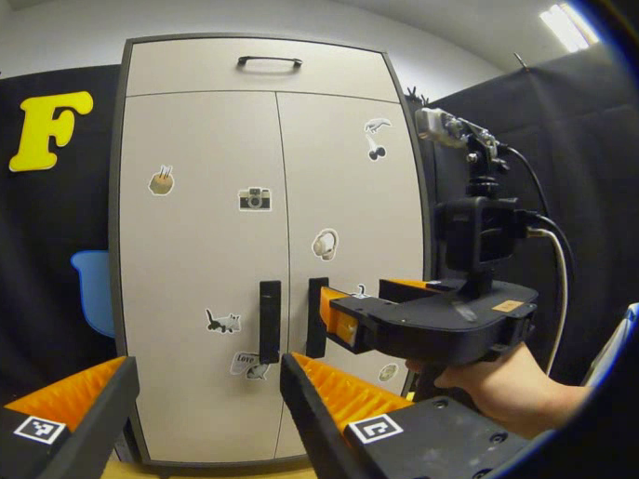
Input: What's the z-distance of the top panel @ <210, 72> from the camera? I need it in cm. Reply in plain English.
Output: Seen from the camera, the top panel @ <210, 72> lies at a depth of 42.7cm.
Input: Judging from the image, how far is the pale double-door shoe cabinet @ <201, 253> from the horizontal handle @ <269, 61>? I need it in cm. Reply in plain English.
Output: The estimated distance from the horizontal handle @ <269, 61> to the pale double-door shoe cabinet @ <201, 253> is 41.8cm.
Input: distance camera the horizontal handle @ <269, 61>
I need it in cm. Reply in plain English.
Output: The estimated depth of the horizontal handle @ <269, 61> from the camera is 46.3cm.
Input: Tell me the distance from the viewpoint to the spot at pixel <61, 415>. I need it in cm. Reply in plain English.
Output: From the lens, the spot at pixel <61, 415> is about 6.0cm away.
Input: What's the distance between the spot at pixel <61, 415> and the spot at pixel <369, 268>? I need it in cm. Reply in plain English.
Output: Going straight from the spot at pixel <61, 415> to the spot at pixel <369, 268> covers 49.9cm.
